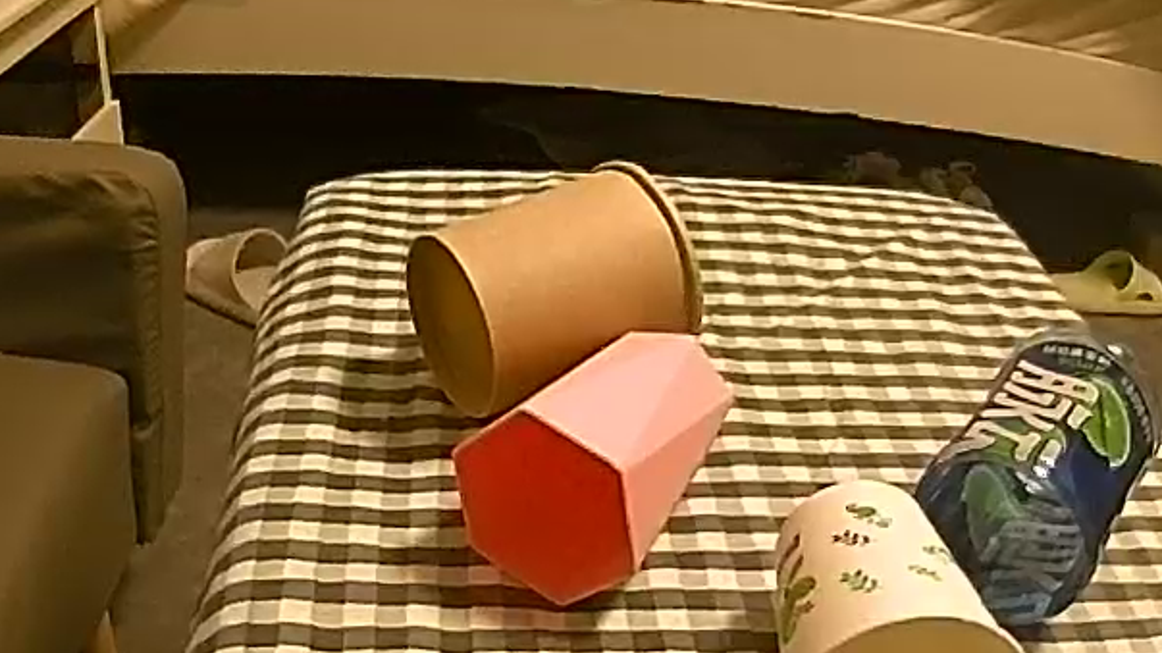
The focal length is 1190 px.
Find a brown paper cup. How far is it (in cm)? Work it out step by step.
Location: (567, 268)
Edge pixels: (423, 338), (686, 234)
Apparent span = sqrt((686 - 423)^2 + (338 - 234)^2) = 283 px
Real span: about 11.0 cm
Depth = focal length * real span / apparent span = 1190 * 11.0 / 283 = 46.3 cm
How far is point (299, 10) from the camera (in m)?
1.452
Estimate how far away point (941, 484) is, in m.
0.361
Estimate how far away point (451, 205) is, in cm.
60.7
